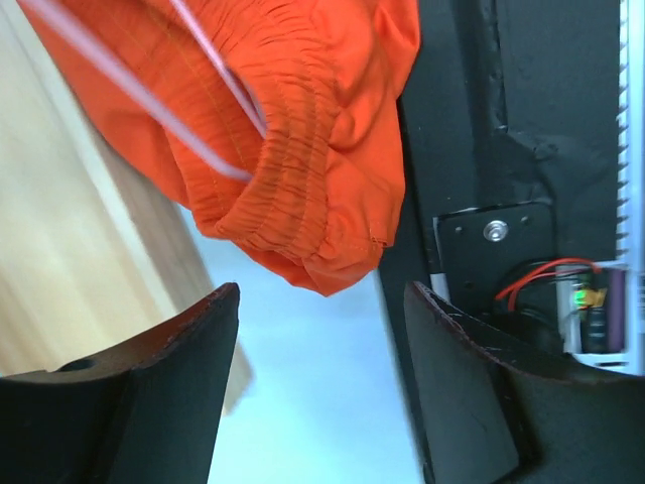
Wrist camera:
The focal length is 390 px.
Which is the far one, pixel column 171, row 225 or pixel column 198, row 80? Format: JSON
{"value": "pixel column 171, row 225"}
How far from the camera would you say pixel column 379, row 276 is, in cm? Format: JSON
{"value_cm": 29.9}
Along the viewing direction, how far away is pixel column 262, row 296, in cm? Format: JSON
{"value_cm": 32.8}
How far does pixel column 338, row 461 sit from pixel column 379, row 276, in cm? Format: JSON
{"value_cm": 20.5}
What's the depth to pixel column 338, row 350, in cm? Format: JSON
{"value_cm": 33.1}
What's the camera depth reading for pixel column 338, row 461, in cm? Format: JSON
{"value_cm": 38.1}
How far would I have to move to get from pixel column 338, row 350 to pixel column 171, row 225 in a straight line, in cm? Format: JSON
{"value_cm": 16.8}
